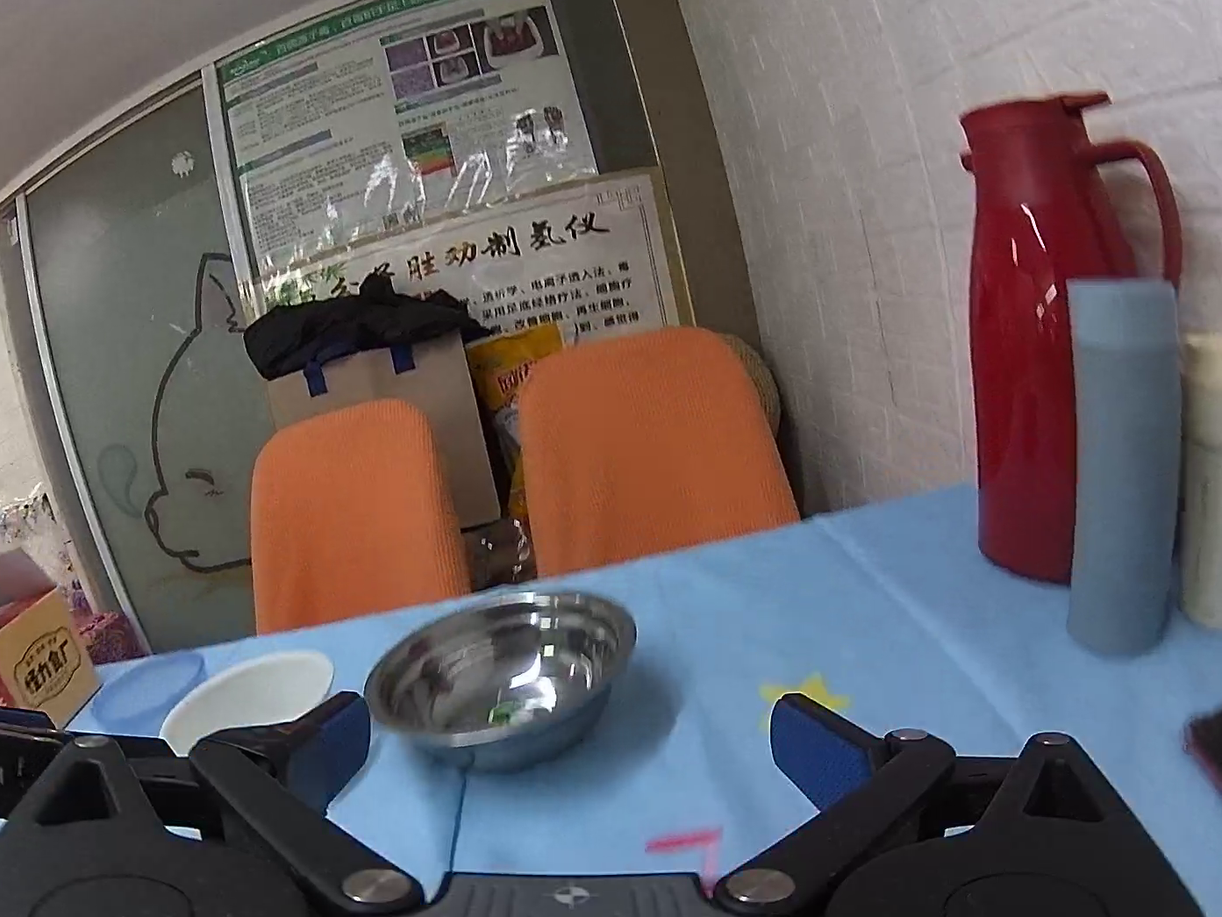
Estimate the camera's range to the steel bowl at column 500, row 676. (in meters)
0.36 meters.
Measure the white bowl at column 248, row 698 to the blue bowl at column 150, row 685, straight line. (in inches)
I'd say 5 inches.
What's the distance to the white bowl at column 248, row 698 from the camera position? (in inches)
It's about 15 inches away.
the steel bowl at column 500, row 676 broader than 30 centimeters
No.
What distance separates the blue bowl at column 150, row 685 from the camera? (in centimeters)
Looks like 42 centimeters.
